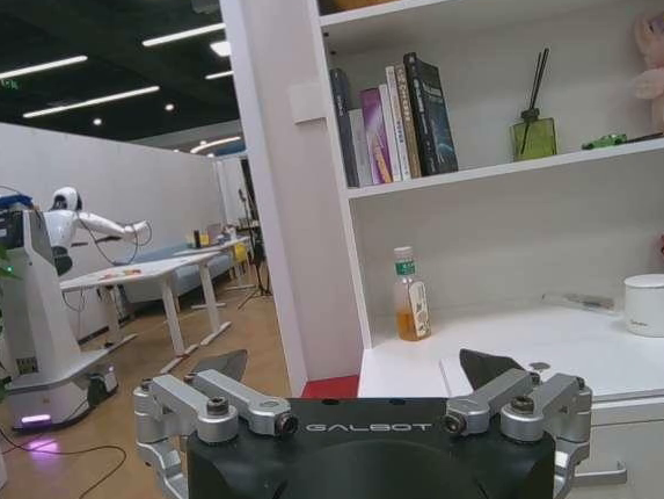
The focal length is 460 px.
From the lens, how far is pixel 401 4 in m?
0.88

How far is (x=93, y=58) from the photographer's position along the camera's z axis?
20.773 ft

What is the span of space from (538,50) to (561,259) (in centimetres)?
51.2

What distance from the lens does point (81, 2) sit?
5363mm

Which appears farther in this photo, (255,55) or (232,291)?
(232,291)

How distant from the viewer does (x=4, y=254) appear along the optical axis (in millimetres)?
2264

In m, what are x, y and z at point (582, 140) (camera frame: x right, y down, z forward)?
(0.593, -0.257, 1.079)

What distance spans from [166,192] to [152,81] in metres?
1.46

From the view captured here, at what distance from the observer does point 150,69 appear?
6.47 metres

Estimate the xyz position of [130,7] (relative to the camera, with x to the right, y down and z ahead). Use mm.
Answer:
(-2643, -3168, 5951)

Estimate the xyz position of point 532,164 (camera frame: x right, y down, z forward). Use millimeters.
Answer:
(360, -153, 819)

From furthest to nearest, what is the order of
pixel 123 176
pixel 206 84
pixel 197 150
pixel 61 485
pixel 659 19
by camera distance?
pixel 197 150, pixel 123 176, pixel 206 84, pixel 61 485, pixel 659 19

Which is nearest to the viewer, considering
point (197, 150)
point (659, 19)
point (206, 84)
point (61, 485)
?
point (659, 19)

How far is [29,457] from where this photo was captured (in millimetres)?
2401

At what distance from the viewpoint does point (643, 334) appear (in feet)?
2.69

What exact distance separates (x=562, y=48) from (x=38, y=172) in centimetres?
476.1

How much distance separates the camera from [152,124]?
6.82m

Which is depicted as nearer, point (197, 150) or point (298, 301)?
point (298, 301)

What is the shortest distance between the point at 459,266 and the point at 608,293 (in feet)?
1.18

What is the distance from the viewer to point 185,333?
4.34 meters

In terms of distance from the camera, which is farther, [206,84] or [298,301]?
[206,84]

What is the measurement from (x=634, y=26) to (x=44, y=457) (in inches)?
119.65

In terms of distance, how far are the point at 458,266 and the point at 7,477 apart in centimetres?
244.0
